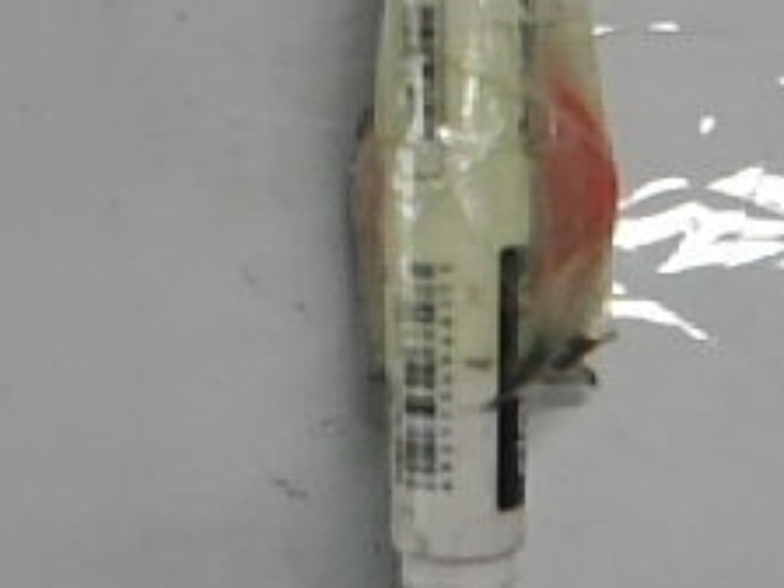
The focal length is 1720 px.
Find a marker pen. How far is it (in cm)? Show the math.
Pixel: (453, 215)
Edge pixels: (376, 217), (533, 217)
Size in the image = 533 - 376 = 157 px
True size ≈ 1.6 cm
Distance from the camera = focal length × true size / size in the image = 1720 × 1.6 / 157 = 17.5 cm
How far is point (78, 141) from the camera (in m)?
0.195
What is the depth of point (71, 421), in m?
0.199
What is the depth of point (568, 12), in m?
0.187
